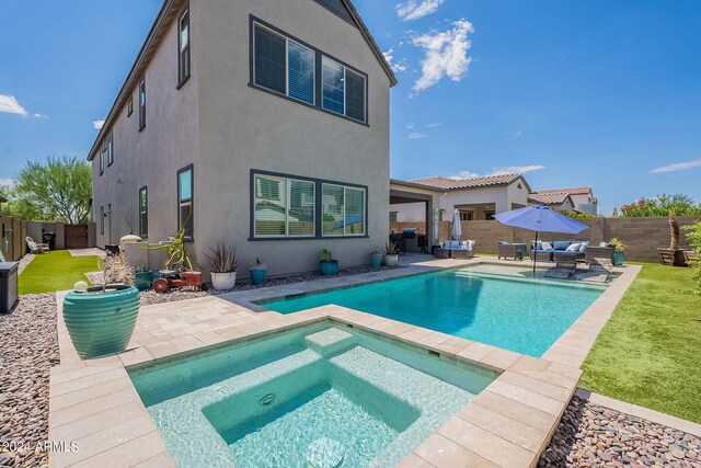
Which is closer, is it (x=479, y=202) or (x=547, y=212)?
(x=547, y=212)

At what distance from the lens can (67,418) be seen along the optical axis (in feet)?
8.16

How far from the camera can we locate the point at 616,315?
19.5 ft

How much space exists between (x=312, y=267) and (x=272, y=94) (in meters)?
5.38

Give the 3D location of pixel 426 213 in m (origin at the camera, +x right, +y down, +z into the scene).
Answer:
(4.36, -1.19, 17.84)

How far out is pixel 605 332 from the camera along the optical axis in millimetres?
4945

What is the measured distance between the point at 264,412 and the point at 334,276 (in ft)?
21.8

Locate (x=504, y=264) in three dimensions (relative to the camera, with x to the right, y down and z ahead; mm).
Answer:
(6659, 1327, 13469)

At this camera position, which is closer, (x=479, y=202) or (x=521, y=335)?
(x=521, y=335)

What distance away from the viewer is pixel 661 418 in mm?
2682

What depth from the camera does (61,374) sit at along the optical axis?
3193mm

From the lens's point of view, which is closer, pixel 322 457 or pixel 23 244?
pixel 322 457

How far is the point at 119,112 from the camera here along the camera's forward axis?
15.7m

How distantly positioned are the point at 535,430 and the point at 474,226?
712 inches

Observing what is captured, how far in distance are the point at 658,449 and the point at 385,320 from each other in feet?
11.1

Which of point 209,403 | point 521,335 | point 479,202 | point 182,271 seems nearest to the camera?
point 209,403

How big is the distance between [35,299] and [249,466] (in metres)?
7.37

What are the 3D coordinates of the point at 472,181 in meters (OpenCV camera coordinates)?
(10.10, -4.35, 25.75)

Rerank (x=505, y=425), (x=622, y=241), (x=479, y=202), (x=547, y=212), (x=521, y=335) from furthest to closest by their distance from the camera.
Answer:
(x=479, y=202), (x=622, y=241), (x=547, y=212), (x=521, y=335), (x=505, y=425)

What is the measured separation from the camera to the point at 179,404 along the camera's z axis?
3189mm

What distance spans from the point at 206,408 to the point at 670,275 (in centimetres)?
1431

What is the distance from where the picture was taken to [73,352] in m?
3.85

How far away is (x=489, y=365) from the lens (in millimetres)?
3529
